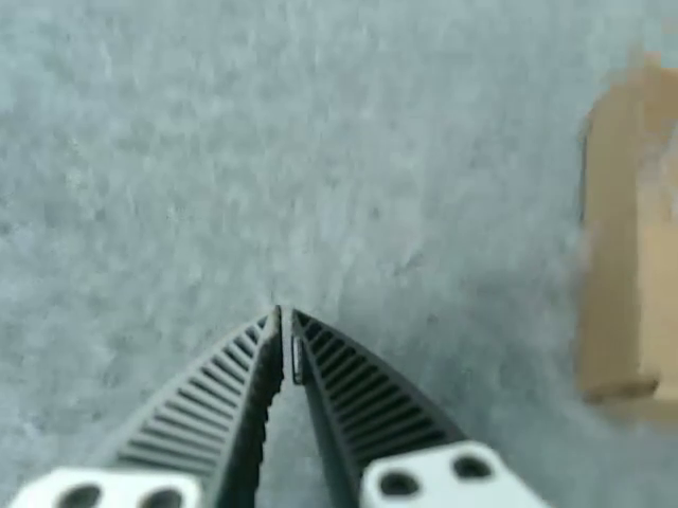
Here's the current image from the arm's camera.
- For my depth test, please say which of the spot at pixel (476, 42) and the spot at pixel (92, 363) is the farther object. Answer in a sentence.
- The spot at pixel (476, 42) is the more distant one.
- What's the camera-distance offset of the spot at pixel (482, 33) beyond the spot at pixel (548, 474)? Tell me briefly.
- 3.7 inches farther.
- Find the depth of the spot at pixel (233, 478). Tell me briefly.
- Around 3.1 inches.
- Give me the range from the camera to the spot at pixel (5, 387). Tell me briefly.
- Estimated at 6.2 inches.
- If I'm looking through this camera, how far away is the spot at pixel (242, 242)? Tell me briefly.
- 7.3 inches.
